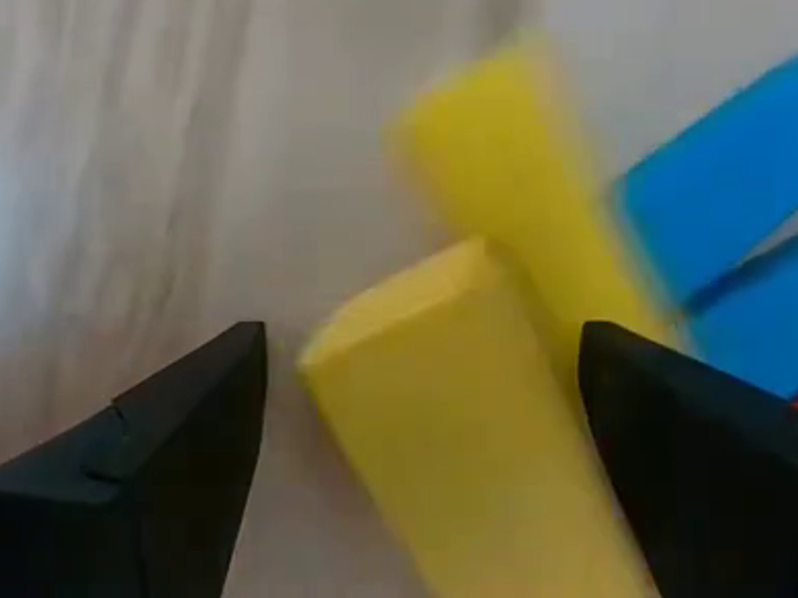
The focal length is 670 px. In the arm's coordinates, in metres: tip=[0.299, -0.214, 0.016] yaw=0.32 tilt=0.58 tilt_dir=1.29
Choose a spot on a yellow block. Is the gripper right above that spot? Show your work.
Yellow block: at (424, 365)
Spot straight below the gripper: (417, 353)
Error right in the image: about -0.009 m
Error up in the image: about 0.000 m
Image right, in the arm's axes = (cos(yaw), sin(yaw)) = (cos(0.32), sin(0.32)) = (0.949, 0.315)
Image up, in the arm's axes = (-sin(yaw), cos(yaw)) = (-0.315, 0.949)
Move = error right * image right + error up * image up = -0.009 * (0.949, 0.315) + 0.000 * (-0.315, 0.949) = (-0.009, -0.003) m
Goal = tip + move = (0.299, -0.214) + (-0.009, -0.003) = (0.290, -0.217) m
Distance to move = sqrt((-0.009)^2 + (-0.003)^2) = 0.009 m
Lined up (within 0.02 m)? 0.009 < 0.02, so yes
